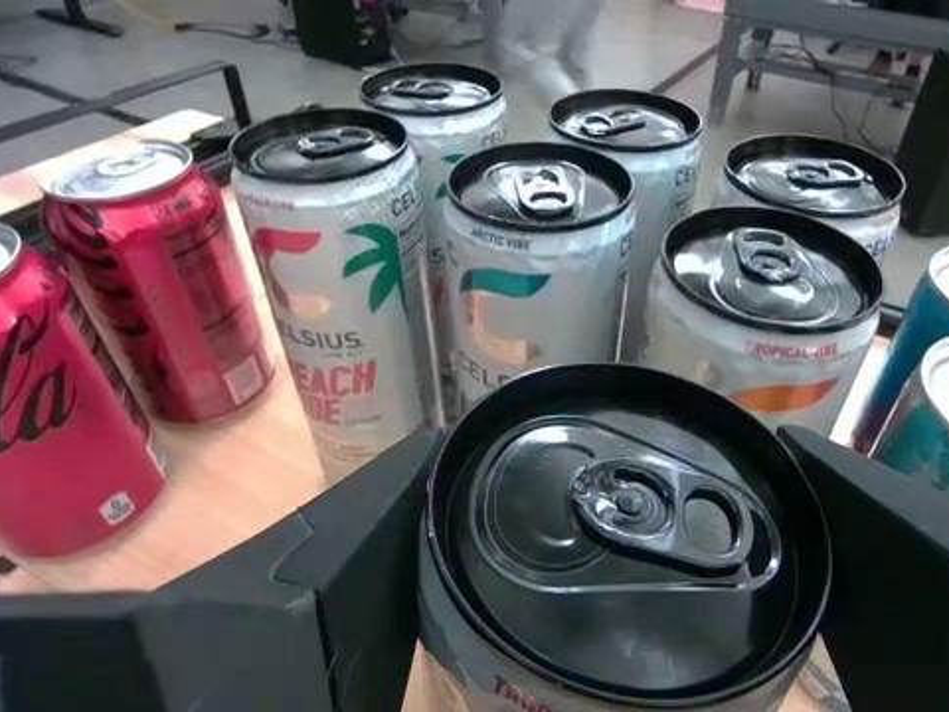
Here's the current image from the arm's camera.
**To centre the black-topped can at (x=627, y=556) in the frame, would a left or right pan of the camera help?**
Right.

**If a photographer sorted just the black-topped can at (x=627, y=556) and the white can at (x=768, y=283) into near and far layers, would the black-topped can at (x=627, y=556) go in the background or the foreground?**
The foreground.

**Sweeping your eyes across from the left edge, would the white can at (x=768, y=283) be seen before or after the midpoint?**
After.

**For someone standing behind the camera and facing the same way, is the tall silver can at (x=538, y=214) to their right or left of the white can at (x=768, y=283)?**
Left.

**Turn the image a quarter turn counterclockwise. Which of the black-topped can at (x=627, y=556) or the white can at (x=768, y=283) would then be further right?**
The black-topped can.

